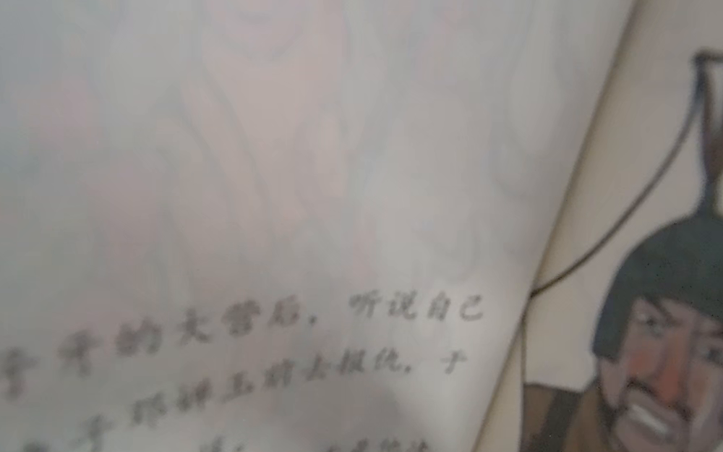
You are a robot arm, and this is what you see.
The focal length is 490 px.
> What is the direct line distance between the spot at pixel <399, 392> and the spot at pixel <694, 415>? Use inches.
approx. 1.6 in
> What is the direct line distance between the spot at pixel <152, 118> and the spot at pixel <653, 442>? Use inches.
approx. 2.9 in
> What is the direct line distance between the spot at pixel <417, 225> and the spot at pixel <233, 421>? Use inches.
approx. 1.4 in
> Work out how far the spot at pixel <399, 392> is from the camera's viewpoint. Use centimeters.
approx. 7.8 cm
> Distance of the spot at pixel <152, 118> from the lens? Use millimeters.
approx. 48 mm
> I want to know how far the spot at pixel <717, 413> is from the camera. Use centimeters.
approx. 6.0 cm
